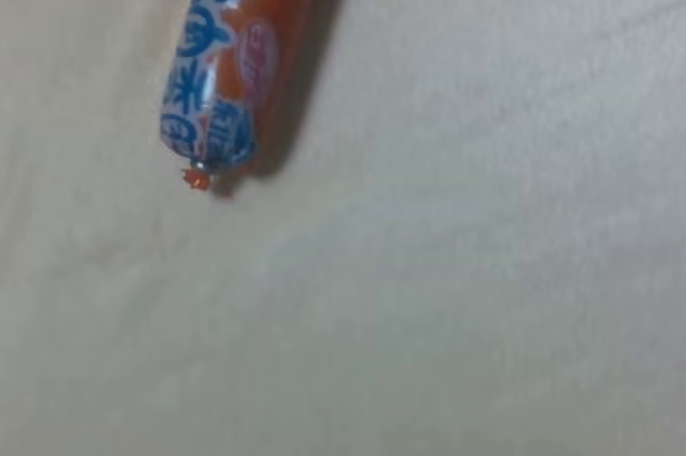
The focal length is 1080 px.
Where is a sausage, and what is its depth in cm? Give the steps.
Location: (250, 6)
Opposite edges: (180, 41), (288, 73)
Apparent size = sqrt((288 - 180)^2 + (73 - 41)^2) = 113 px
Physical size ≈ 2.7 cm
Depth = focal length * physical size / apparent size = 1080 * 2.7 / 113 = 25.8 cm
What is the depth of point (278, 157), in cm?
29.6
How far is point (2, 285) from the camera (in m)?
0.30
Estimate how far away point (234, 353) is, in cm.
29.8
